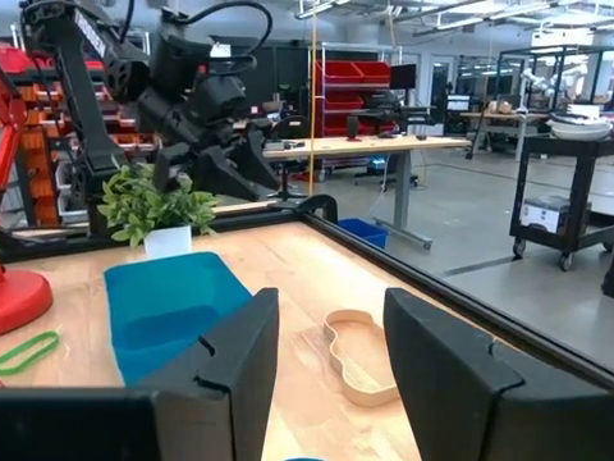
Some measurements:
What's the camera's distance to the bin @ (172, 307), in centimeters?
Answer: 48.8 cm.
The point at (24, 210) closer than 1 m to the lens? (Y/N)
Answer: N.
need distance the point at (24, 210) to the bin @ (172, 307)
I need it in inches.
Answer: 101.4 in.
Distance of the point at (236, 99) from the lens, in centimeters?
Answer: 46.8 cm.
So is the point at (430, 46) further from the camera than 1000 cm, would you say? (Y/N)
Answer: N.
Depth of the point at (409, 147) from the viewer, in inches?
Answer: 113.1 in.
